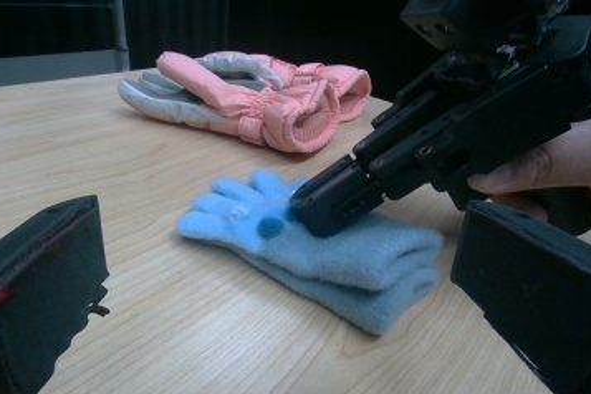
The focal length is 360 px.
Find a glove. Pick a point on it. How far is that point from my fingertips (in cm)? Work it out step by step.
Where the fingertips would meet: at (275, 222), depth: about 11.4 cm
Glove: at (285, 120), depth: about 27.7 cm
Ahead = object depth - fingertip depth = 27.7 - 11.4 = 16.3 cm
Right of the fingertips: about 2.2 cm
Down from the fingertips: about -6.8 cm
Straight-line distance = sqrt(ahead^2 + right^2 + down^2) = sqrt(16.3^2 + 2.2^2 + (-6.8)^2) = 17.8 cm
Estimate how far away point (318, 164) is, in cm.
30.2
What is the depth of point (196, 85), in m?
0.320
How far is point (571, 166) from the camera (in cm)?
15.2
